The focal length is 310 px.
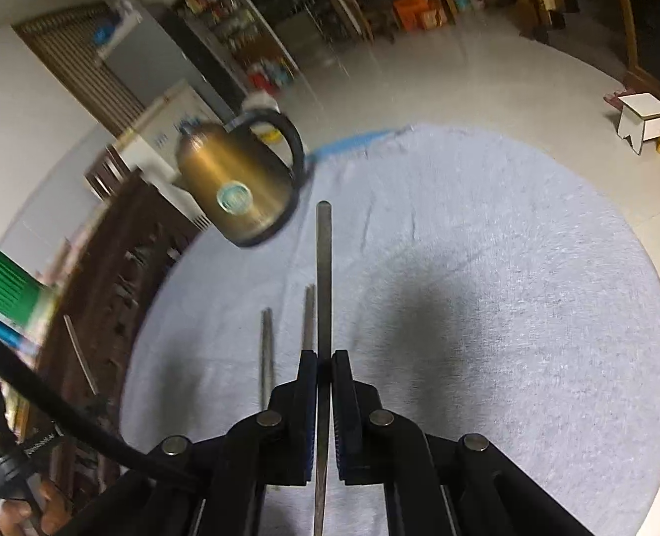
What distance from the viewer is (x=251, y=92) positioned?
9.792 ft

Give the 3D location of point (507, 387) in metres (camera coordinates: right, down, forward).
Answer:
(0.156, 0.102, 0.219)

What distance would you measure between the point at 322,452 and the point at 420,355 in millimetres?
179

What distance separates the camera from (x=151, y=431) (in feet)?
1.251

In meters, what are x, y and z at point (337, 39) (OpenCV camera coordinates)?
(0.135, -3.336, 3.530)

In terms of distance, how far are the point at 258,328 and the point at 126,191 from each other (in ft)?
1.937

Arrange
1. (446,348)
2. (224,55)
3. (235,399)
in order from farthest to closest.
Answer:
(224,55) > (235,399) > (446,348)

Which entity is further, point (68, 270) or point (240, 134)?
point (68, 270)

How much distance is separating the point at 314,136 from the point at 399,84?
0.817 meters

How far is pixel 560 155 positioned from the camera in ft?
3.411

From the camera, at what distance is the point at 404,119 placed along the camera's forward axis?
1.716 m

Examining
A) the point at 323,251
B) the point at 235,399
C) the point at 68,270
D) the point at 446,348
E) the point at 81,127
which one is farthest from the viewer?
the point at 81,127

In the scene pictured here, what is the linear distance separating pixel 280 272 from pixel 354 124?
71.77 inches

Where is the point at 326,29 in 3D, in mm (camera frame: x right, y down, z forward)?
(-20, -3504, 3441)

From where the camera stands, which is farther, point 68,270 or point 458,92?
point 458,92

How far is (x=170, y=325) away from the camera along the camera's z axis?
0.508 meters

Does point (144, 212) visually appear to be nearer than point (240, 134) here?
No

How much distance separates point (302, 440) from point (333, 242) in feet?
1.171

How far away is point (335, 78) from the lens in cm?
273.5

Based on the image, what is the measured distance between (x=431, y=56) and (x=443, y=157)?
2.573m

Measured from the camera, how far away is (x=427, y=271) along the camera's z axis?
0.326 m

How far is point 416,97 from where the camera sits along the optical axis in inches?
71.30

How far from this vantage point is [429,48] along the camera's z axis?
228.9cm
